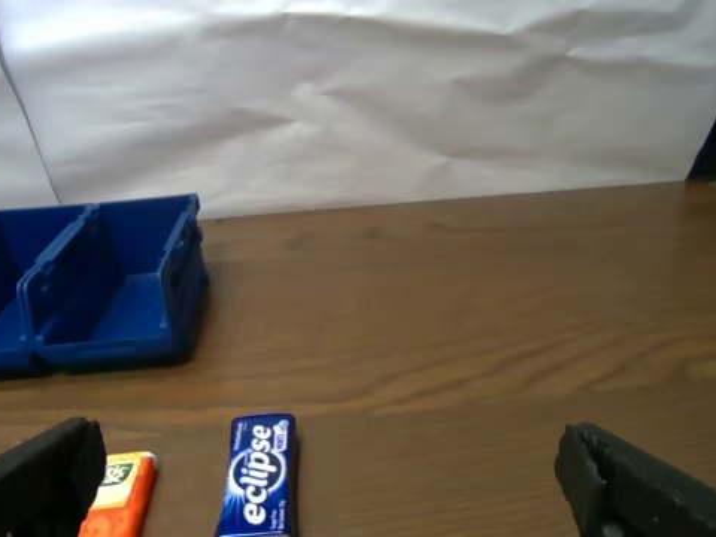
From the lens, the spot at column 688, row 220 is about 57.3 cm away.
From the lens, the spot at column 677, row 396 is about 33.3 cm away.
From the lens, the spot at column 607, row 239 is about 53.4 cm away.
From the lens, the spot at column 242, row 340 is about 39.6 cm away.
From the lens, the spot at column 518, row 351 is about 37.6 cm away.
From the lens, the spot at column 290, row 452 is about 26.5 cm away.
